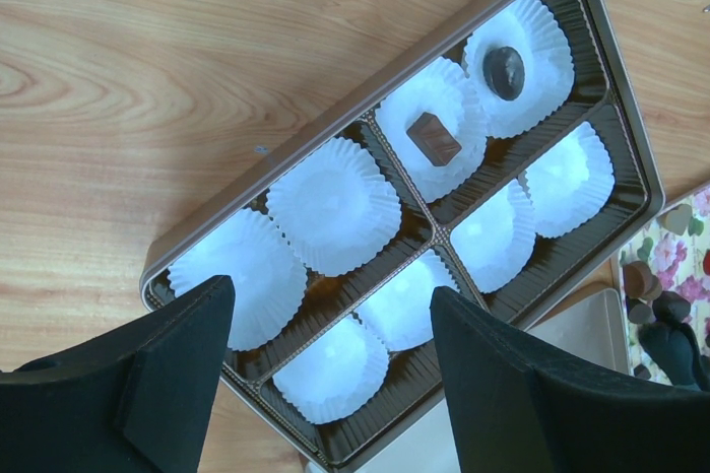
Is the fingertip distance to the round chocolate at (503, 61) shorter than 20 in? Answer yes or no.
Yes
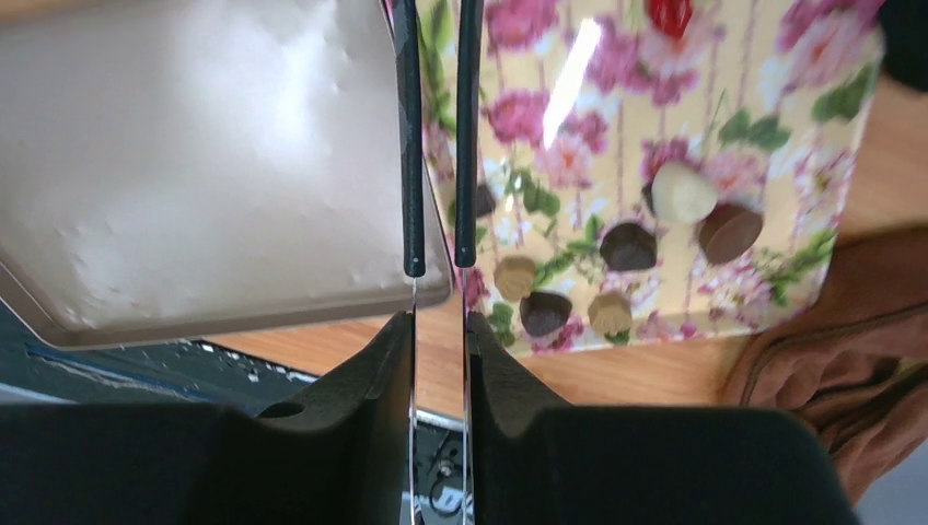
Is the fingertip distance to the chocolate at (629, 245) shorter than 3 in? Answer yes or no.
No
